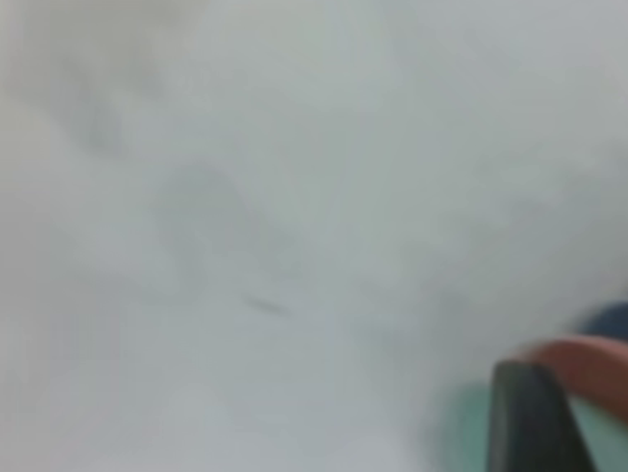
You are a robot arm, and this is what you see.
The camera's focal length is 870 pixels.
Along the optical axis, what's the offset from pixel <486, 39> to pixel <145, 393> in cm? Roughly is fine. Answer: -11 centimetres
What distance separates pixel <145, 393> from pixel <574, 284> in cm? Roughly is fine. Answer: 25 centimetres
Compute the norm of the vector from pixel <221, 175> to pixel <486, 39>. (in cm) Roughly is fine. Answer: 20 centimetres
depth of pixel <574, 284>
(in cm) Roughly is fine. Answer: 52 centimetres
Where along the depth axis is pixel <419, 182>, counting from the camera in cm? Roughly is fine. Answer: 53 centimetres
